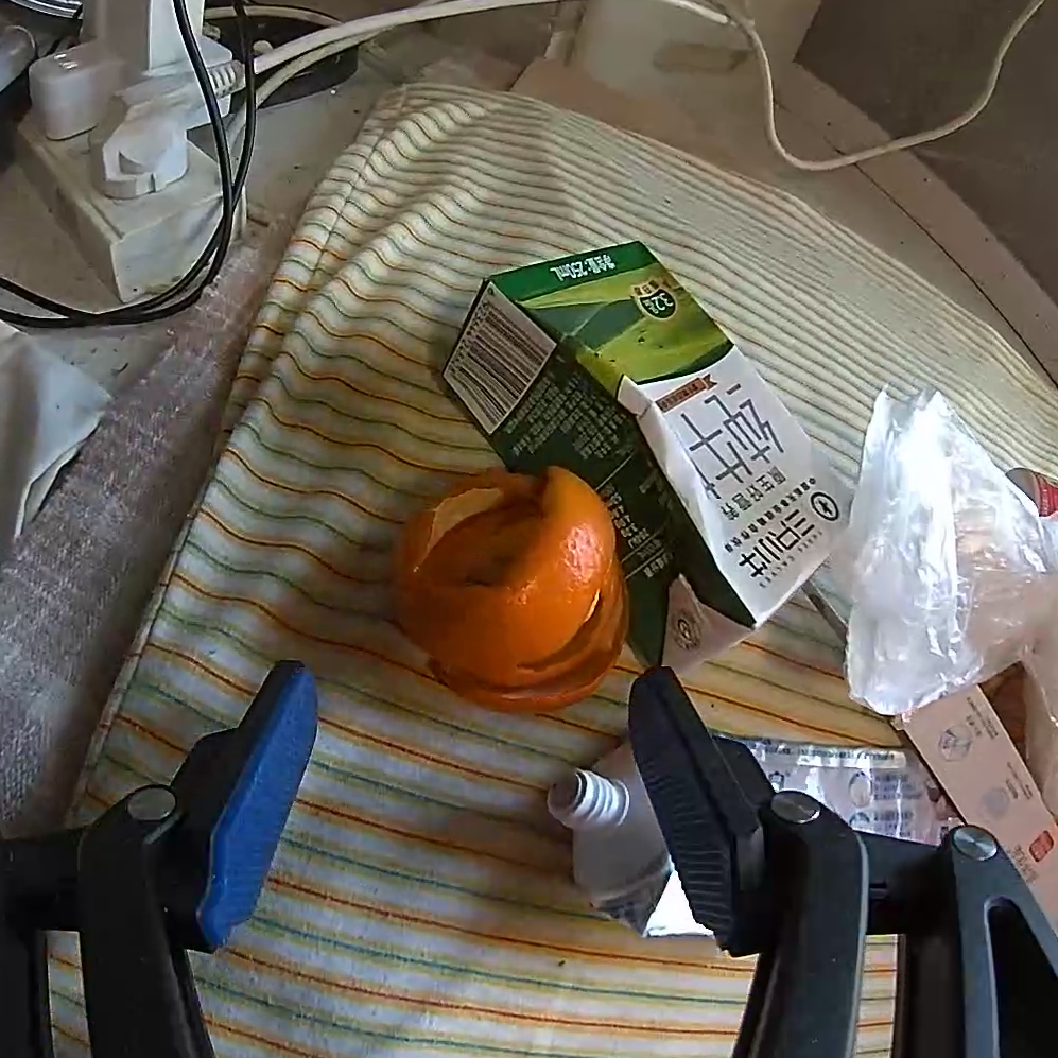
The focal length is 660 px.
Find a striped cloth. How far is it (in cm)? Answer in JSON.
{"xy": [467, 1008], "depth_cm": 12.2}
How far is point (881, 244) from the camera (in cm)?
36.7
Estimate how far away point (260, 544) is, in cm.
16.3
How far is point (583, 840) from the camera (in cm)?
13.8
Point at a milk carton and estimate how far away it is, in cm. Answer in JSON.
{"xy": [636, 448], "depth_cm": 15.5}
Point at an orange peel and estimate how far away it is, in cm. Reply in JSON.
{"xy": [513, 589], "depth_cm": 13.1}
